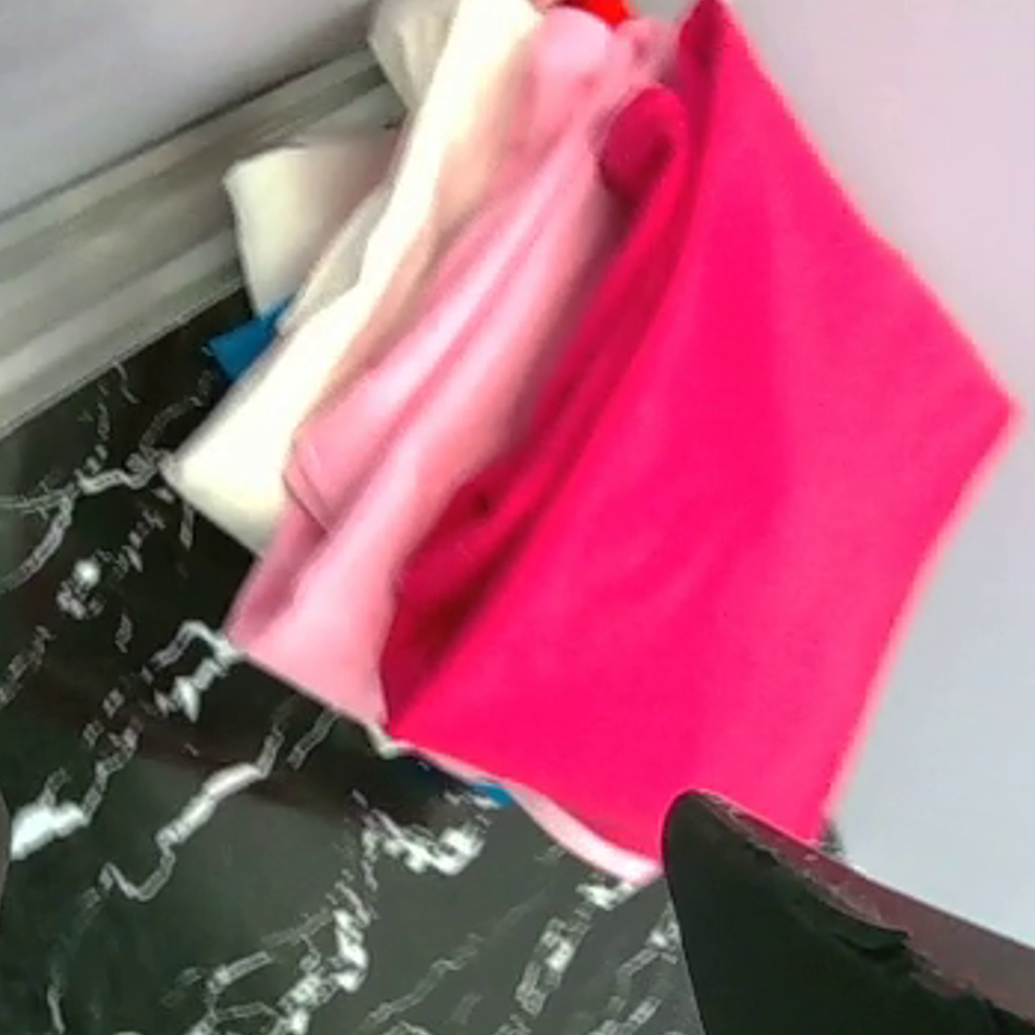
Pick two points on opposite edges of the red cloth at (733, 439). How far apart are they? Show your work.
True size ≈ 19.6 cm
Edge pixels: (562, 804), (845, 203)
Apparent size = √((845 − 562)² + (804 − 203)²) = 664 px
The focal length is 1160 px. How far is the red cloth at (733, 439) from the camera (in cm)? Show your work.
Distance = focal length × true size ÷ apparent size = 1160 × 19.6 ÷ 664 = 34.2 cm
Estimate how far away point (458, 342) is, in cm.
31.8
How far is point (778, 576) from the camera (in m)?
0.37
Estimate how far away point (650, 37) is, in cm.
32.3
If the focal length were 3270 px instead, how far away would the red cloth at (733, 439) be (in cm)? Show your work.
Distance = focal length × true size ÷ apparent size = 3270 × 19.6 ÷ 664 = 96.5 cm
